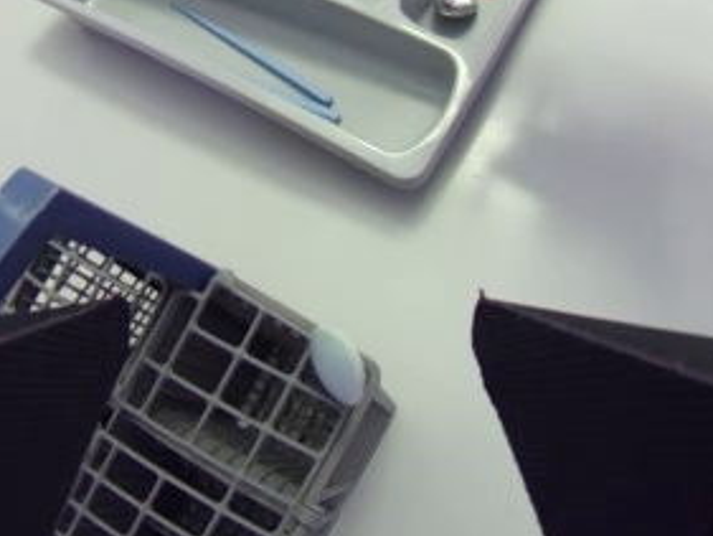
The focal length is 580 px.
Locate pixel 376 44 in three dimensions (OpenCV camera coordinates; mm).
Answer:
(14, -137, 337)

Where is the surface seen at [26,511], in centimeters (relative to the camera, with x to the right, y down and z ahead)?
(-4.6, 3.8, 6.9)

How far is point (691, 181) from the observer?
29.7cm

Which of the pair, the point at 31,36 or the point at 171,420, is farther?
the point at 31,36

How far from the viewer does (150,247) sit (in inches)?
5.96

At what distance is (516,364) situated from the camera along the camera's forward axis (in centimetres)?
9.3

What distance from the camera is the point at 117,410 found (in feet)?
0.588

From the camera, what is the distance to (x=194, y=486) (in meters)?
0.178

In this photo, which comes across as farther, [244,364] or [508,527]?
[508,527]

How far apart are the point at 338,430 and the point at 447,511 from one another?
0.428 feet

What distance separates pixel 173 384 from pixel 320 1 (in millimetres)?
253

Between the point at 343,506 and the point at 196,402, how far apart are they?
12.8 centimetres

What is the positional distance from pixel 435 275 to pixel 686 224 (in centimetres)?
14.9

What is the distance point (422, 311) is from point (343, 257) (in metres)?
0.053

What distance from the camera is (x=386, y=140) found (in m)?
0.335

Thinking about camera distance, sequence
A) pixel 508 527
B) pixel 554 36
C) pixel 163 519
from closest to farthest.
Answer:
pixel 163 519
pixel 508 527
pixel 554 36

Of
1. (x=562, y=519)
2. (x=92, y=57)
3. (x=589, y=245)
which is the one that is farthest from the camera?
(x=92, y=57)

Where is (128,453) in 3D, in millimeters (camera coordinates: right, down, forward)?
(-73, 64, 175)

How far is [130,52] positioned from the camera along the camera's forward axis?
39.6cm

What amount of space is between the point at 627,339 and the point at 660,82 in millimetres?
320

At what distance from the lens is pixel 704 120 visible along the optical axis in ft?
1.004

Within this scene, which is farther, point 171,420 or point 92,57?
point 92,57

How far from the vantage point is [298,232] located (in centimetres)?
32.7
